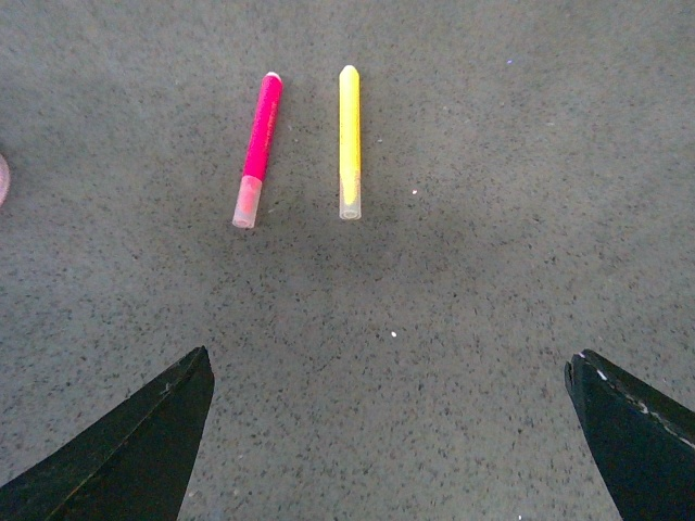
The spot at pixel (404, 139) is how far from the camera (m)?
0.331
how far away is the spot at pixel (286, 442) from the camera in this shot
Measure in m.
0.256
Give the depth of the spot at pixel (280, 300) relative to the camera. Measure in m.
0.286
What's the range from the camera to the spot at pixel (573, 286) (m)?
0.287
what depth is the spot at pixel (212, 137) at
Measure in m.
0.335
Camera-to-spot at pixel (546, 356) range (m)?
0.271
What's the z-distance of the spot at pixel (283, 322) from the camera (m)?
0.281
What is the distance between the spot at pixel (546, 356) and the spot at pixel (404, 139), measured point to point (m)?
0.184
